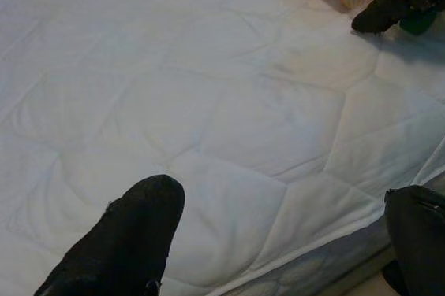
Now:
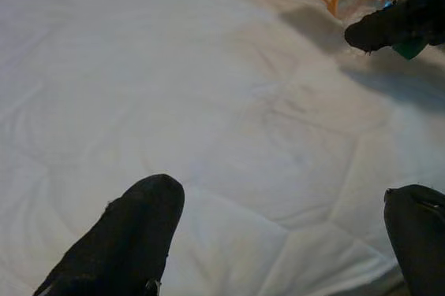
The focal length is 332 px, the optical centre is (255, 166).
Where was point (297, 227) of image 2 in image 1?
[295, 181]
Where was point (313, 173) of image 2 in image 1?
[305, 129]
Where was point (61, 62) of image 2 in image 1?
[55, 52]
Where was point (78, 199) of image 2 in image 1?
[89, 176]
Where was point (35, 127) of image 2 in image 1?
[41, 115]
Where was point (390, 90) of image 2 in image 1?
[374, 42]
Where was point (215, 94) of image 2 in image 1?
[206, 65]
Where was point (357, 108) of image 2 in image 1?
[342, 63]
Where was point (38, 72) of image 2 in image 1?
[35, 63]
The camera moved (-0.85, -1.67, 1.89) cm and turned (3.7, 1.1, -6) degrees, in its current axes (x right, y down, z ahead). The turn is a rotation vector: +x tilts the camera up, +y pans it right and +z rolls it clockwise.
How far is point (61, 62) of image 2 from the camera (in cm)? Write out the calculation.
In image 1: (55, 52)
Lens distortion: small
With the camera's turn undone = (55, 52) rotated by (-3.7, -1.1, 6) degrees = (63, 54)
Parallax in y = 54 − 62 = -8 px, too small to triangulate
Depth by eye ≈ 38.9 cm
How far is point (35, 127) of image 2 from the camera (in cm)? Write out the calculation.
In image 1: (41, 115)
Lens distortion: too large to triangulate
Depth by eye ≈ 33.2 cm
